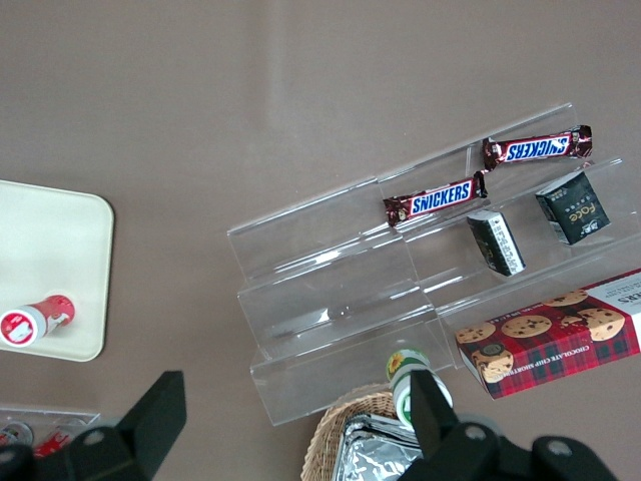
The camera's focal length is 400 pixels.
1. I'm trying to tell which is farther from the camera, the spot at (431, 123) or the spot at (476, 374).
A) the spot at (476, 374)
B) the spot at (431, 123)
B
2. I'm trying to tell which is farther from the camera, the spot at (291, 98) or the spot at (495, 381).
A) the spot at (291, 98)
B) the spot at (495, 381)
A
3. i need the depth for the spot at (447, 252)
A) 59 cm
B) 93 cm
C) 148 cm
A
4. What distance separates the spot at (474, 238) from the camera?
A) 31 cm
B) 58 cm
B
5. Range to the spot at (211, 41)?
A) 56 cm
B) 103 cm
A
6. Report the point-to-point distance between the spot at (495, 381) and the spot at (291, 98).
A) 72 cm
B) 44 cm
B
